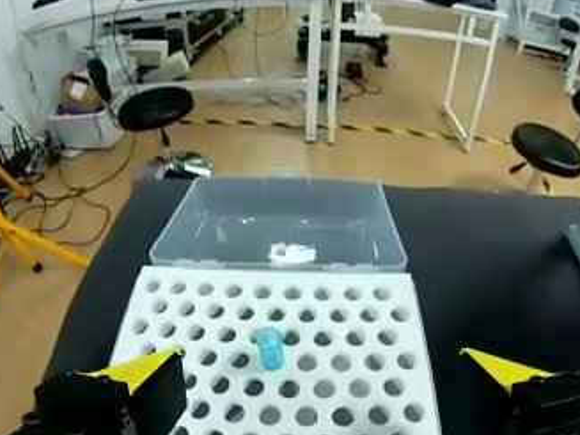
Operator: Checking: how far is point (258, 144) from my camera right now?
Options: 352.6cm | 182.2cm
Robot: 182.2cm
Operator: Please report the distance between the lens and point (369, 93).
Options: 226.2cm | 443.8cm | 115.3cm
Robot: 226.2cm
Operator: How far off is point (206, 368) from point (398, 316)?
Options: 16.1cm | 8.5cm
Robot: 8.5cm
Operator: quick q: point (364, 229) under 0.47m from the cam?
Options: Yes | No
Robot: Yes
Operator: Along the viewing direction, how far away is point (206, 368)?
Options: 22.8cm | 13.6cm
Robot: 13.6cm
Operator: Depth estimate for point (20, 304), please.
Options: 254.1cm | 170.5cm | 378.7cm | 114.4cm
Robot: 114.4cm
